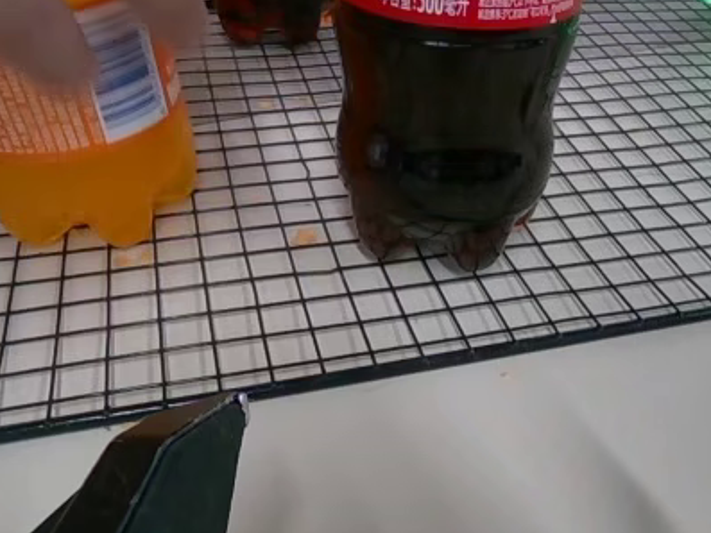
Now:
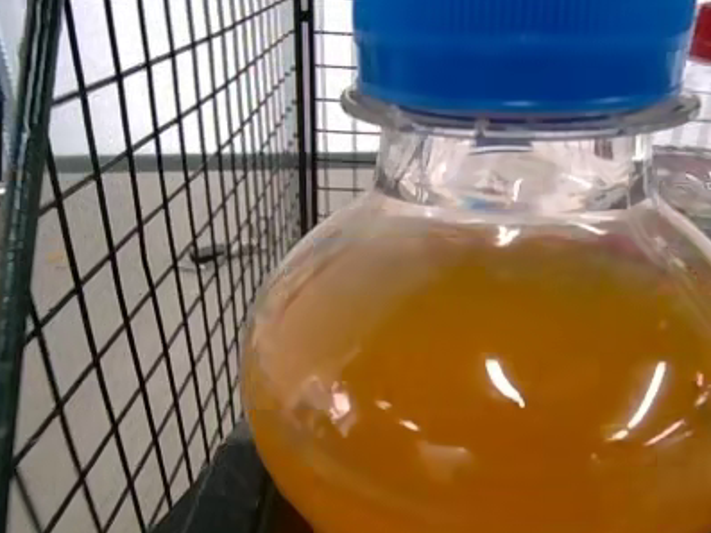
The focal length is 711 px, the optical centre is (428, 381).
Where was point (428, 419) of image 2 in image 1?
out of view
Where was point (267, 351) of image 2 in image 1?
out of view
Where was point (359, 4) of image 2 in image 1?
out of view
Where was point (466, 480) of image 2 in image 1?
out of view
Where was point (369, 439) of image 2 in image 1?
out of view
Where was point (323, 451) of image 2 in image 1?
out of view
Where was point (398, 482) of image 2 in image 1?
out of view
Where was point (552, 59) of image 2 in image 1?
out of view
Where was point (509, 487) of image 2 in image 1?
out of view
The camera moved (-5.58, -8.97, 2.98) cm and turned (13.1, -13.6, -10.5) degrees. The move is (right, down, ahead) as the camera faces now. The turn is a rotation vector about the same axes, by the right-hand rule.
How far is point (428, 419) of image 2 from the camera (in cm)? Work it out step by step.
Same point in image 1: out of view, so can't triangulate
Depth by eye ≈ 6.5 cm
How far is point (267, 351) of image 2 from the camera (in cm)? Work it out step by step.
Same point in image 1: out of view, so can't triangulate
Depth by eye ≈ 7.2 cm
